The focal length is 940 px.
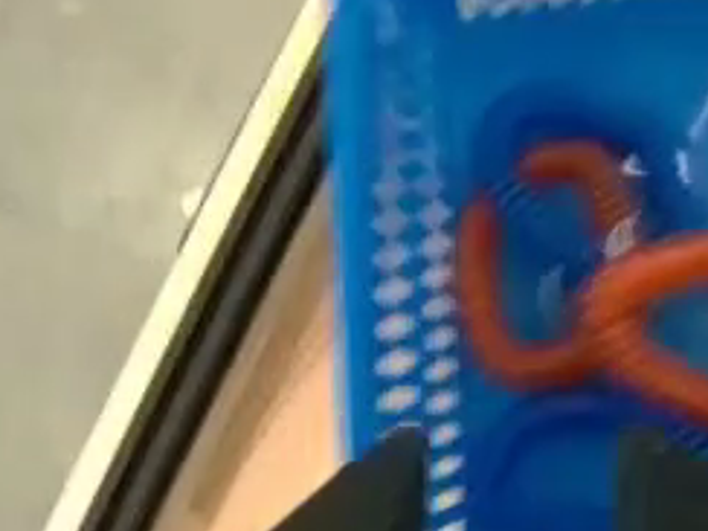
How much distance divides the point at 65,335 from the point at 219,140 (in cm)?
33.6

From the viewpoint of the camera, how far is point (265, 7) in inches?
51.62

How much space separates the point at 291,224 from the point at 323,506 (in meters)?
0.29

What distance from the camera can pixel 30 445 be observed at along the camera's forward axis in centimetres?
129.6

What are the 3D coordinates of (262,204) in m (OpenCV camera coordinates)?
(-0.035, -0.024, 0.377)

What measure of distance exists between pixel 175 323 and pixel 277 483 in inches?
2.88

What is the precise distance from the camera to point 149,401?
36.7 centimetres

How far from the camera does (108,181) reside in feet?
4.38

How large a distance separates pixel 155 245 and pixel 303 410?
0.96m

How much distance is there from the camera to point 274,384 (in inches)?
14.62

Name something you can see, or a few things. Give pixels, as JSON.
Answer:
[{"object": "blue bin", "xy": [663, 201]}]

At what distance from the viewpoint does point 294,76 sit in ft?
1.24

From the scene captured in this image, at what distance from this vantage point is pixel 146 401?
1.205ft

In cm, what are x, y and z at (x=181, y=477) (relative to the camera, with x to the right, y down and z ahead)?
(-6.6, 8.2, 37.0)

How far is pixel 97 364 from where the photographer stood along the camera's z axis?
1.28 m
